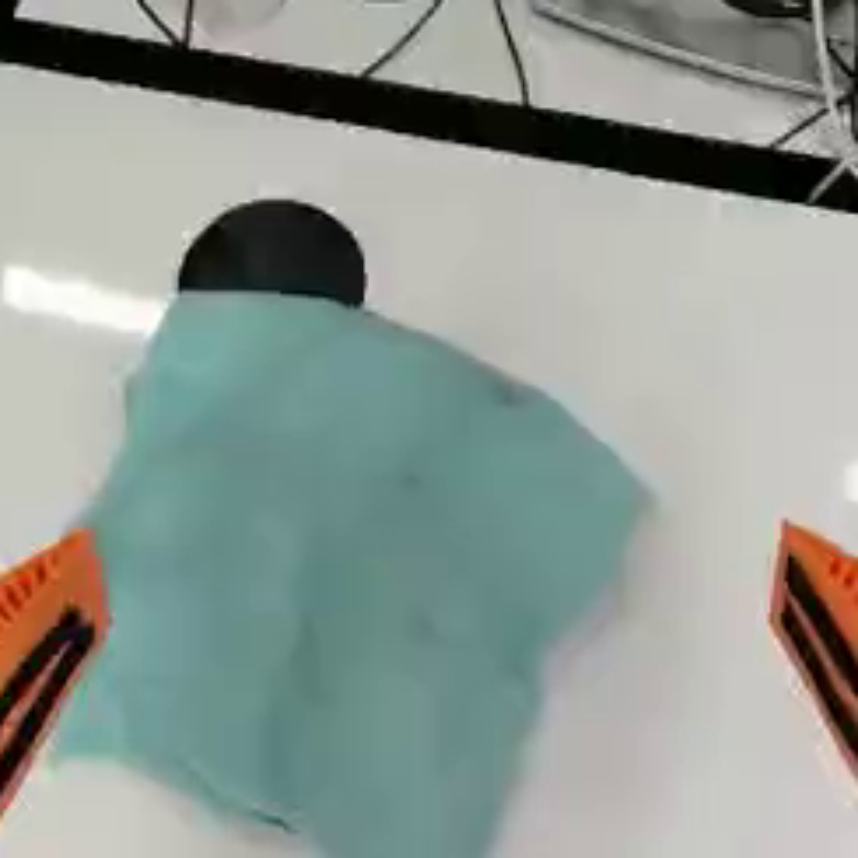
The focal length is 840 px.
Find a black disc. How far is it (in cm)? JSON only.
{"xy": [267, 246], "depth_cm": 39.9}
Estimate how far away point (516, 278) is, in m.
0.40
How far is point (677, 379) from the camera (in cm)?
37.9
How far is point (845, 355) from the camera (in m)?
0.38
